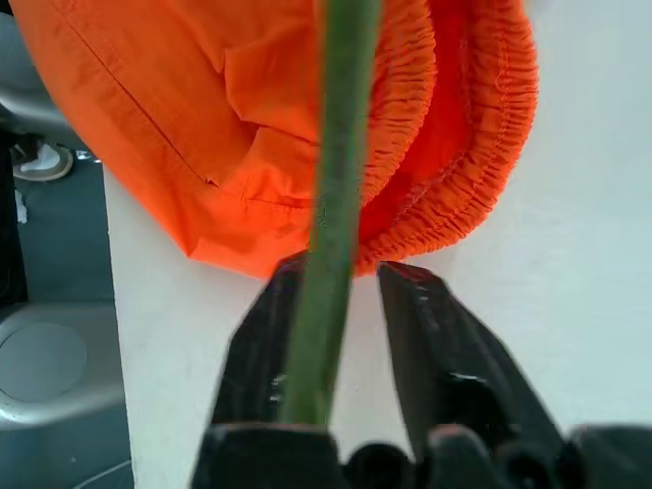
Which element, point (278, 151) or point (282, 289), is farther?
point (278, 151)

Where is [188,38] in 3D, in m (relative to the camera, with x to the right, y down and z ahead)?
(-0.049, -0.076, 0.150)

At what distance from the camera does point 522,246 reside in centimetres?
18.7

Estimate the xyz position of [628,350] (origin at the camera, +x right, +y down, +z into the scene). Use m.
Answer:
(0.139, 0.049, 0.184)

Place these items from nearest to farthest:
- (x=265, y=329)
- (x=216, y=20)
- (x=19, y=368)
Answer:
(x=265, y=329) → (x=216, y=20) → (x=19, y=368)

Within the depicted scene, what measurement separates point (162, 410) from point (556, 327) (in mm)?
176

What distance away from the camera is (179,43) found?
0.488 ft

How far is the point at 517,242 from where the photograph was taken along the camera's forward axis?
0.19m

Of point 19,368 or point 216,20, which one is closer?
point 216,20

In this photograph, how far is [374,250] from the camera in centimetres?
11.5

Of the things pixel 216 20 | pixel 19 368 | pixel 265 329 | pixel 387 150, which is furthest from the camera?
pixel 19 368

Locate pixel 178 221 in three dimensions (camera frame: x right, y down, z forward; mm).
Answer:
(-49, -7, 139)

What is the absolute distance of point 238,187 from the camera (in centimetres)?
13.4

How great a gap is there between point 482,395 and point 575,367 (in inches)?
6.02

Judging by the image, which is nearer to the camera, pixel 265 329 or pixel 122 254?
pixel 265 329

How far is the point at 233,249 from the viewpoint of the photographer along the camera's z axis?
0.14 m

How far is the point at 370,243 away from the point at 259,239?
0.132 ft

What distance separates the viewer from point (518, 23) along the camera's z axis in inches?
4.25

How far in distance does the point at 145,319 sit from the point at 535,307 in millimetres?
172

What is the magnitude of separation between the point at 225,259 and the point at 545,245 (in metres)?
0.14

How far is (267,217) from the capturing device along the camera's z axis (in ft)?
0.45

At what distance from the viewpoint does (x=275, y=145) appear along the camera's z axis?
0.461 ft

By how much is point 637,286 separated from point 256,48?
0.652ft
